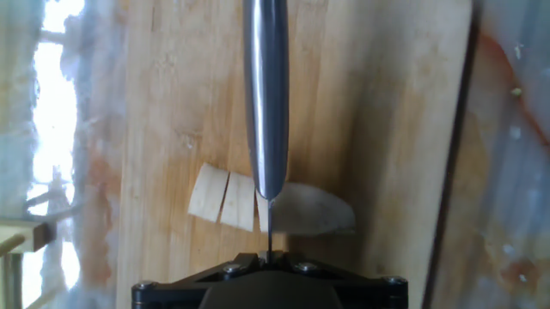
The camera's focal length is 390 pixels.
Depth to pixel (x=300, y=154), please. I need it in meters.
0.282 m
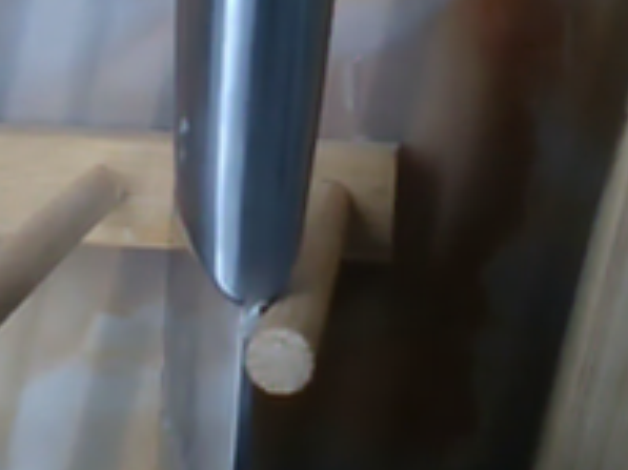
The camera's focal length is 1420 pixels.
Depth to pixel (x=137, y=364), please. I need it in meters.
0.290 m
